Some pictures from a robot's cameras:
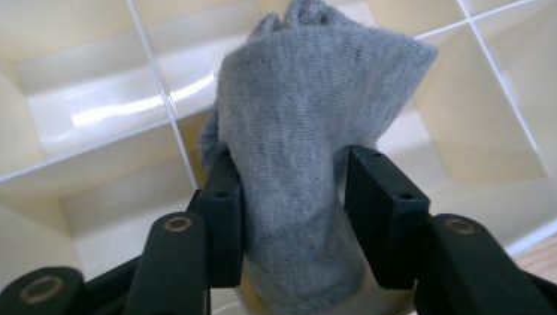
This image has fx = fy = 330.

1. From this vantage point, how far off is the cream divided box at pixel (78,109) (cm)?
13.6 cm
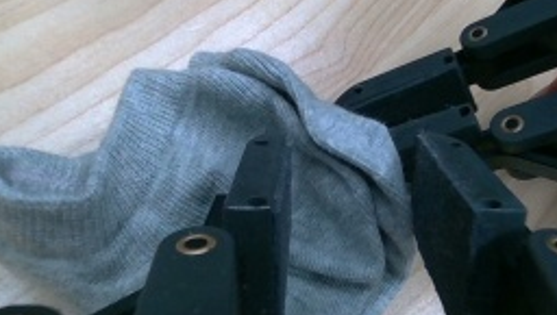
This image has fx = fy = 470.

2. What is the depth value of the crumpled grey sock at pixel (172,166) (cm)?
10.7 cm
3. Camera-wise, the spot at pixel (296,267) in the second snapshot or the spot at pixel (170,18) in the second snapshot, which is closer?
the spot at pixel (296,267) in the second snapshot
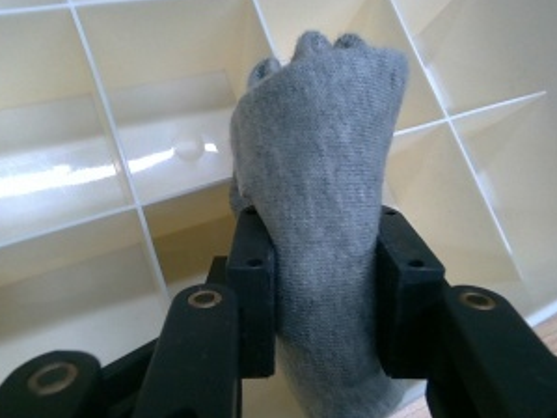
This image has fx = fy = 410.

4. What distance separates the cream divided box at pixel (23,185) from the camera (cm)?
14.3 cm
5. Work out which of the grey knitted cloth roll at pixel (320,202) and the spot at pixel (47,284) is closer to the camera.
the grey knitted cloth roll at pixel (320,202)
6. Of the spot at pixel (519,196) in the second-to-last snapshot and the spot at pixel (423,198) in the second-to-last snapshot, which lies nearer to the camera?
the spot at pixel (423,198) in the second-to-last snapshot
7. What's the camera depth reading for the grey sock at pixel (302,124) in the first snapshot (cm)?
7.6 cm
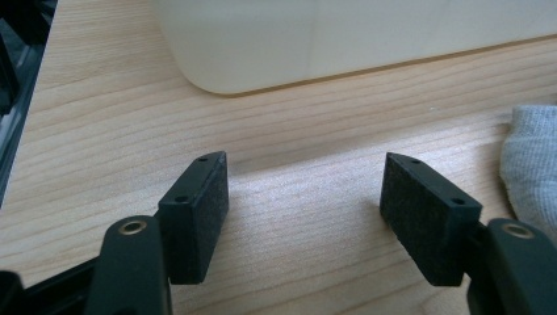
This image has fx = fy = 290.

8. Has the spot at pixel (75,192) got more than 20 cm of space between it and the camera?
no
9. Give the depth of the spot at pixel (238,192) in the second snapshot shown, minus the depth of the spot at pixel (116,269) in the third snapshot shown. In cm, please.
-7.0 cm
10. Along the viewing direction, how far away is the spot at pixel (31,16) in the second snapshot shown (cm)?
15.3 cm
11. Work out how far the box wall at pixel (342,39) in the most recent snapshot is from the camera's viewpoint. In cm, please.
11.8 cm
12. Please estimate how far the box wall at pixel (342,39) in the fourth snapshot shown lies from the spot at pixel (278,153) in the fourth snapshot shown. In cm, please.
5.4 cm
